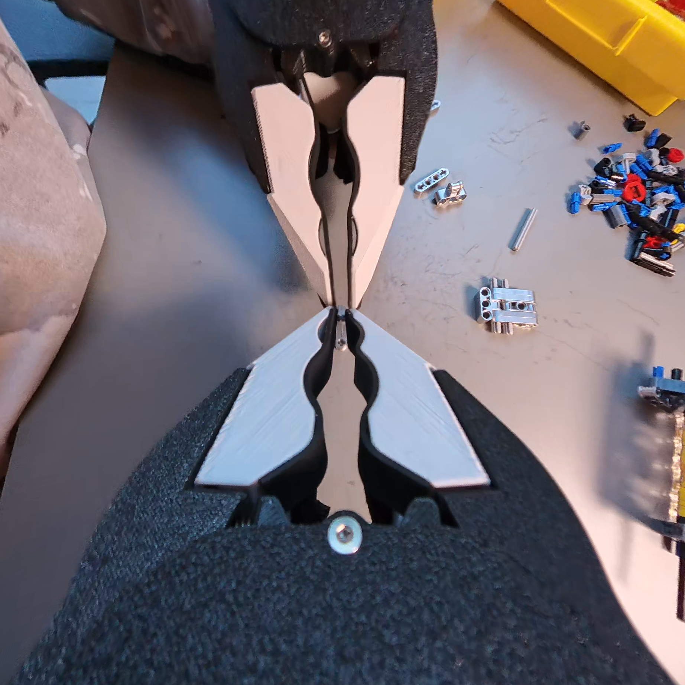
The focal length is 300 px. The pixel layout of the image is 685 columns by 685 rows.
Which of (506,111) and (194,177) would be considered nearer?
(194,177)

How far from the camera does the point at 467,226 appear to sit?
0.221 metres

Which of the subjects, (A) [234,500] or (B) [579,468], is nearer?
(A) [234,500]

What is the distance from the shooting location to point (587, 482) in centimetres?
17.7

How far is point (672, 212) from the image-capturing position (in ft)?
0.711

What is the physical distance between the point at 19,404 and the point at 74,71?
0.347 metres

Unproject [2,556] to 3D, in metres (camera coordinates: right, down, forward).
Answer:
(-0.178, 0.112, 0.158)

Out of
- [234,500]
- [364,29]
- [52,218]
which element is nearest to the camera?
[234,500]

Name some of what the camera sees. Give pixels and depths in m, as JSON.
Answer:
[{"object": "axle", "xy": [340, 334], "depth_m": 0.130}, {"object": "grey block assembly", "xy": [505, 309], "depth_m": 0.198}, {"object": "yellow bin", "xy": [605, 36], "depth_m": 0.235}]

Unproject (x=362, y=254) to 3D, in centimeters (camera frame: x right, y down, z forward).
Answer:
(1.0, -4.4, 14.9)

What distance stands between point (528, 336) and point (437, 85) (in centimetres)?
22.8

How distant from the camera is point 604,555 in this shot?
16.7cm

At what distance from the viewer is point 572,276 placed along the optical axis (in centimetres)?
21.3

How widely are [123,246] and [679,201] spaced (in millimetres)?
409

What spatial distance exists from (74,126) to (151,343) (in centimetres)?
18.4

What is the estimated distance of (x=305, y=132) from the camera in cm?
13.2

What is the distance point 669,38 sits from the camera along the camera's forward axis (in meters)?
0.210

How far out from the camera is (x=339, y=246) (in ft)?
0.701
